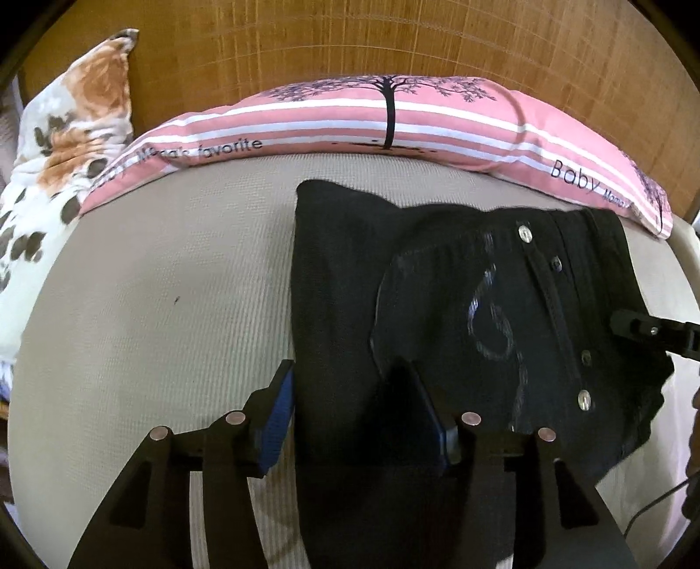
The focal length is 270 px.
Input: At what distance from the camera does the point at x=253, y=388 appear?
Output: approx. 5.1 inches
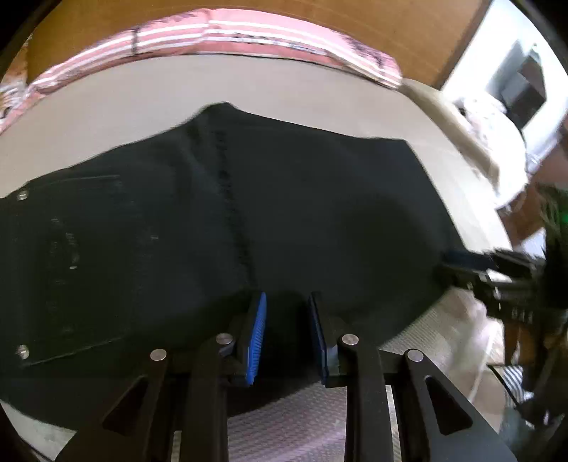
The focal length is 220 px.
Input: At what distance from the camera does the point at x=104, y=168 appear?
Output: approx. 4.9 inches
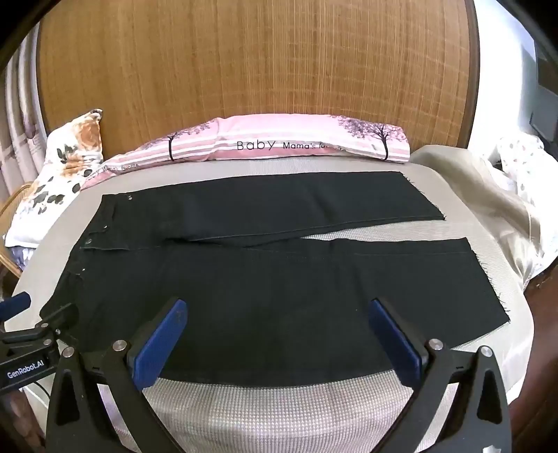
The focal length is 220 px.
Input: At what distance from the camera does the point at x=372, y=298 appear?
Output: approx. 9.4 inches
